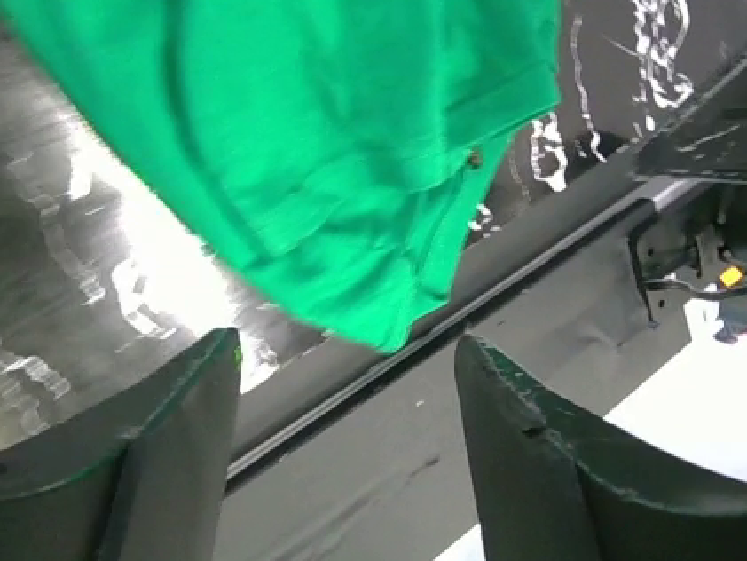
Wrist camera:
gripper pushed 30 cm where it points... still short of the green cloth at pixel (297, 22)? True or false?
False
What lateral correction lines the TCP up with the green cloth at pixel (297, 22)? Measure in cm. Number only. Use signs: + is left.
+2.4
